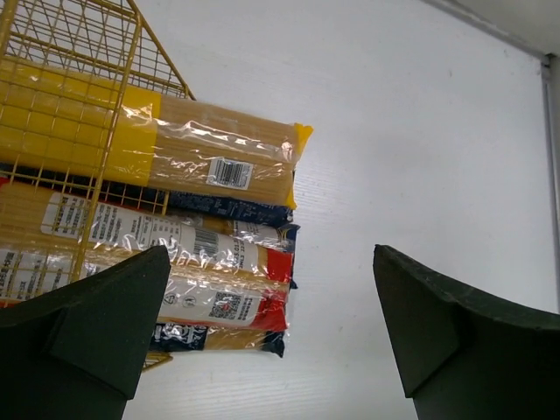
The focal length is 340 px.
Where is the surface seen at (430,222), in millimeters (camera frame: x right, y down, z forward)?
(223, 12, 516)

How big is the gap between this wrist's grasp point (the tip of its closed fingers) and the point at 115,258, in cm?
16.4

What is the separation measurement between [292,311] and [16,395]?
1.160 feet

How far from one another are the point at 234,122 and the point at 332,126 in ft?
0.678

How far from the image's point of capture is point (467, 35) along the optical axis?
0.614m

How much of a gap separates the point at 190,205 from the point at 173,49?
189 millimetres

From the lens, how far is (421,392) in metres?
0.101

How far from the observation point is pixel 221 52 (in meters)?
0.415

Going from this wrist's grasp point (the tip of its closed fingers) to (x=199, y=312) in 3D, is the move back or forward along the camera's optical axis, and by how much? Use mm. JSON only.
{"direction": "forward", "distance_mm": 134}

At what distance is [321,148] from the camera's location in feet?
1.493

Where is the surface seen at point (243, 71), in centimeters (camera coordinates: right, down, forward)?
(-4.8, -17.8, 42.3)

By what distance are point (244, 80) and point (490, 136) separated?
453mm

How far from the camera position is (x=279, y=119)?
43.5 cm

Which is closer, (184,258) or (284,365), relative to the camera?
(184,258)

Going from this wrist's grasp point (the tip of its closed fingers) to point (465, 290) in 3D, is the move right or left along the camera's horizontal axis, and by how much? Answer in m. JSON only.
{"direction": "right", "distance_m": 0.055}

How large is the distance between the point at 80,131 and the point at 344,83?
355 mm

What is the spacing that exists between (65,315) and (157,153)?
0.672 feet

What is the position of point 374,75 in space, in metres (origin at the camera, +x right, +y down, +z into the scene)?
(0.138, -0.209, 0.511)

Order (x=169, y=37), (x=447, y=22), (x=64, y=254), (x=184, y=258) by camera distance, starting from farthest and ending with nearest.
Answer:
(x=447, y=22)
(x=169, y=37)
(x=184, y=258)
(x=64, y=254)

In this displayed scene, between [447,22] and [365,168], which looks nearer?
[365,168]

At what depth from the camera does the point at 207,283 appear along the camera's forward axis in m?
0.281

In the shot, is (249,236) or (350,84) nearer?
(249,236)

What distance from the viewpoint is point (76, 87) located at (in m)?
0.254

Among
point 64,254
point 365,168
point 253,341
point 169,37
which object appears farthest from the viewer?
point 365,168

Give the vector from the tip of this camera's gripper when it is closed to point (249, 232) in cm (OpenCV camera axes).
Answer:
(-2.9, 0.2, 21.3)

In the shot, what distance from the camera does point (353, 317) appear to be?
44.0cm

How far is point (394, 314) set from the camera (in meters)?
0.125
